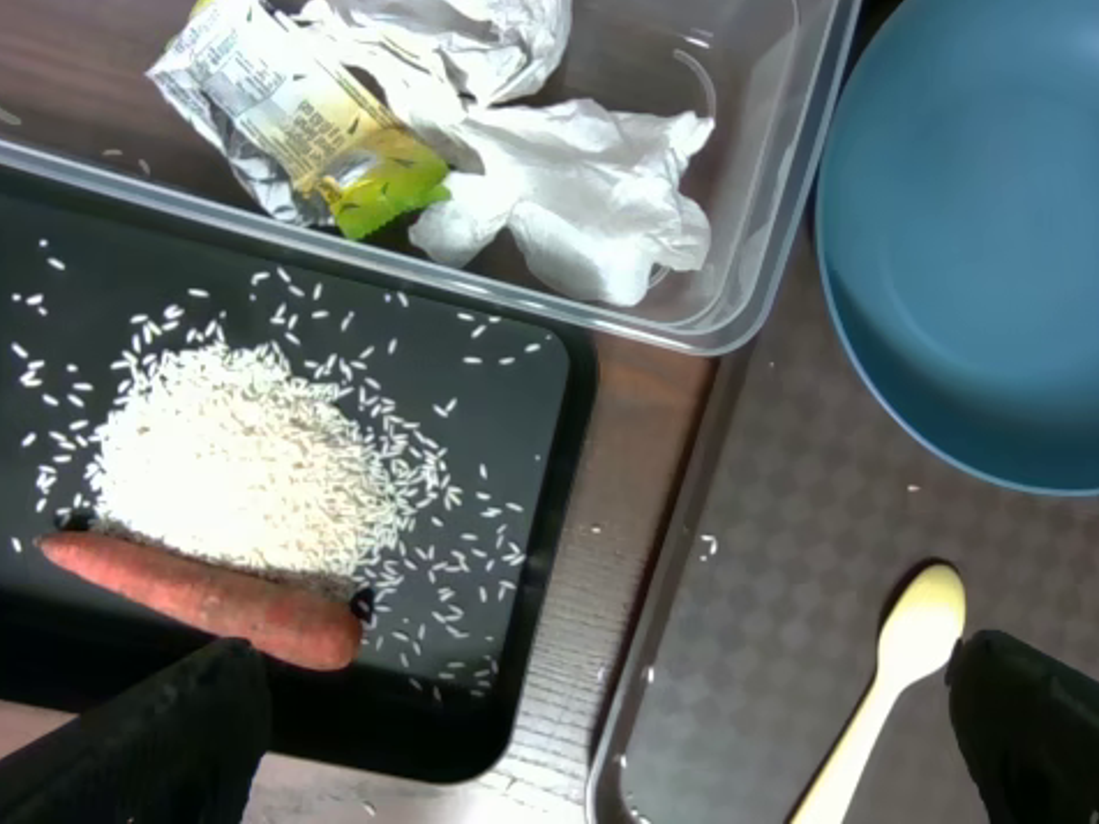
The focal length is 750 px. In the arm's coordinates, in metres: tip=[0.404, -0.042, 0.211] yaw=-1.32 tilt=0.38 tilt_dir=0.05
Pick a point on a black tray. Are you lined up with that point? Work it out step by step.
Black tray: at (40, 642)
Where the gripper would land: (558, 448)
Gap right in the picture ≈ -0.213 m
Gap up in the picture ≈ -0.082 m
Picture right, in the arm's axes = (cos(yaw), sin(yaw)) = (cos(-1.32), sin(-1.32)) = (0.248, -0.969)
Picture up, in the arm's axes = (-sin(yaw), cos(yaw)) = (0.969, 0.248)
Move = gap right × picture right + gap up × picture up = -0.213 × (0.248, -0.969) + (-0.082) × (0.969, 0.248) = (-0.132, 0.186) m
Goal = tip + move = (0.404, -0.042) + (-0.132, 0.186) = (0.272, 0.144) m
Length of the move = √((-0.132)² + 0.186²) = 0.228 m
Lined up (within 0.02 m)? 0.228 ≥ 0.02, so no
